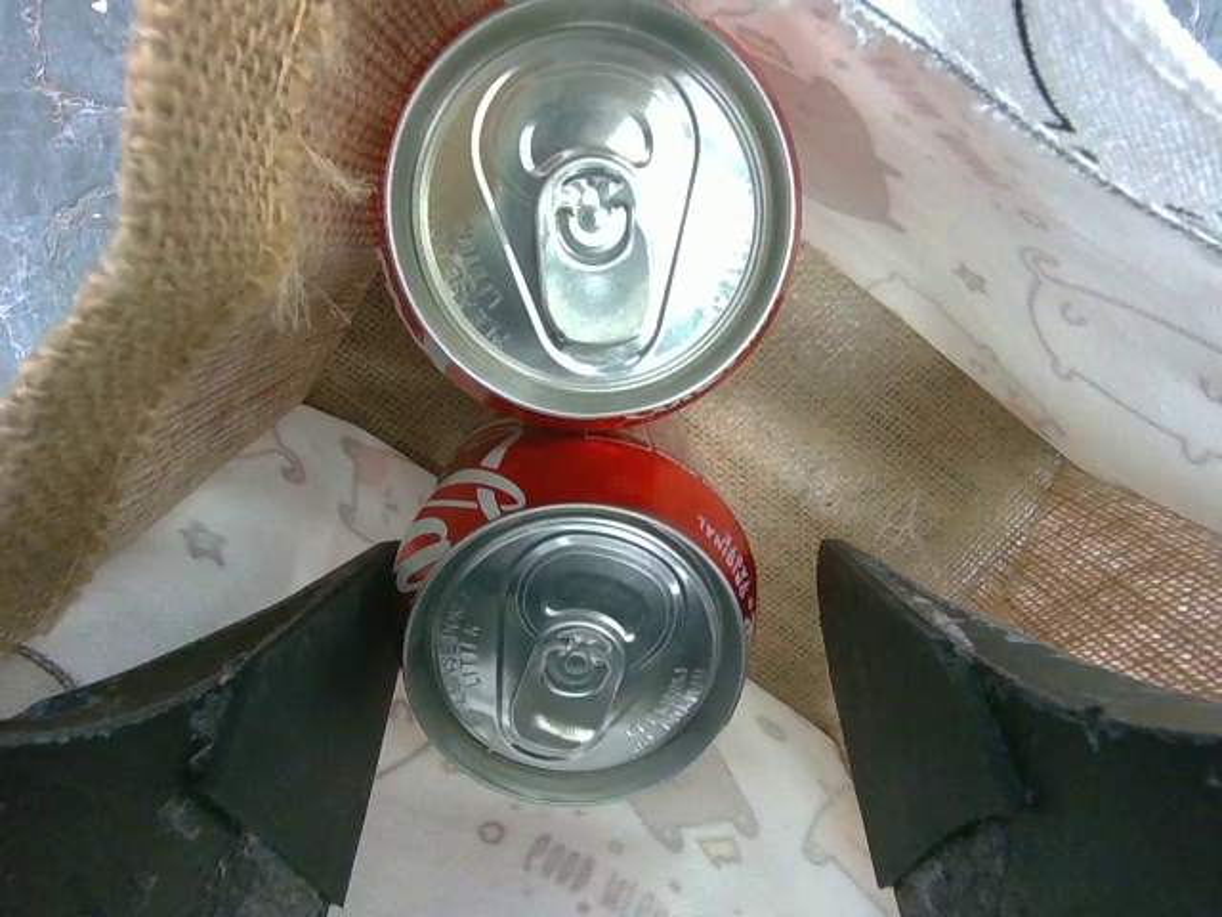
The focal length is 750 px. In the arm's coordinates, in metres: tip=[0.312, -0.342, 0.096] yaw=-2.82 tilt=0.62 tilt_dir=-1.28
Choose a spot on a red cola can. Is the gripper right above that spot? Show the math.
Red cola can: pixel (575, 572)
Going straight down, the gripper lands at: (610, 553)
Offset right in the image ≈ -0.007 m
Offset up in the image ≈ 0.012 m, after correcting for the viewing angle (in raw pixels, the point is below the landing spot)
Image right, in the arm's axes = (cos(yaw), sin(yaw)) = (cos(-2.82), sin(-2.82)) = (-0.949, -0.316)
Image up, in the arm's axes = (-sin(yaw), cos(yaw)) = (0.316, -0.949)
Move = offset right × image right + offset up × image up = -0.007 × (-0.949, -0.316) + 0.012 × (0.316, -0.949) = (0.010, -0.009) m
Goal = tip + move = (0.312, -0.342) + (0.010, -0.009) = (0.322, -0.351) m
Length of the move = √(0.010² + (-0.009)²) = 0.013 m
Lined up (within 0.02 m)? 0.013 < 0.02, so yes
